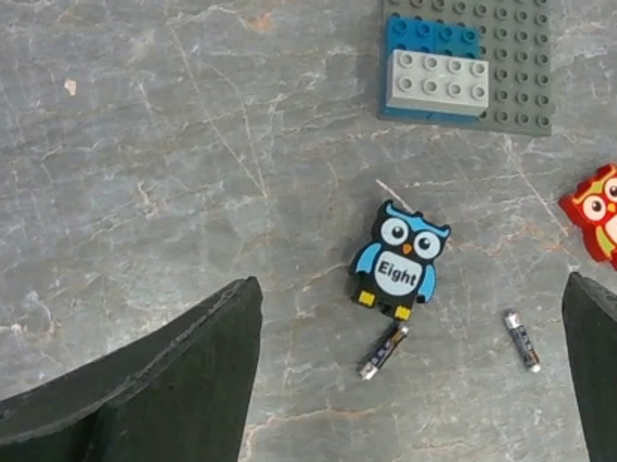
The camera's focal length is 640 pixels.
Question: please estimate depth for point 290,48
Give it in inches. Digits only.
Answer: 17.4

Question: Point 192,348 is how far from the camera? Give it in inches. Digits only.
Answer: 4.5

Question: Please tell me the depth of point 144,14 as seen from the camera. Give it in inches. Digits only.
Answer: 17.2

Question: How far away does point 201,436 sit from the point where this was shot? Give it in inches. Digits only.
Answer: 4.4

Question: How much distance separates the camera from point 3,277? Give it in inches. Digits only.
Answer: 16.0

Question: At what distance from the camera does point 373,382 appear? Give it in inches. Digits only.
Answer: 16.4

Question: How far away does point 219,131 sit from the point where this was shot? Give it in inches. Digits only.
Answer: 16.9

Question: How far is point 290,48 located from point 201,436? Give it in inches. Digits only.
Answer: 14.5

